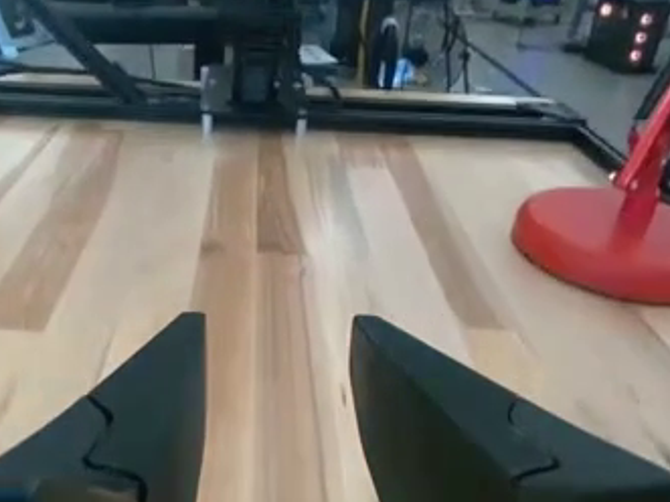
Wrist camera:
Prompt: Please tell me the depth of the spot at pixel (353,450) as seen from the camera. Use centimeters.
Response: 33.9 centimeters.

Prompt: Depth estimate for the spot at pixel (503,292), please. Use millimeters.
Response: 489 millimeters.

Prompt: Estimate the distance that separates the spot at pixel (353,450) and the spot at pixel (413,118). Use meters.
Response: 0.509 meters.

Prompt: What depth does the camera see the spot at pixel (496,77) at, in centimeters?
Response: 395.1 centimeters.

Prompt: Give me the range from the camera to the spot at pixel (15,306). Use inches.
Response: 15.6 inches.

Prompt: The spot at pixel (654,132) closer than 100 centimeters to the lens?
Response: Yes.

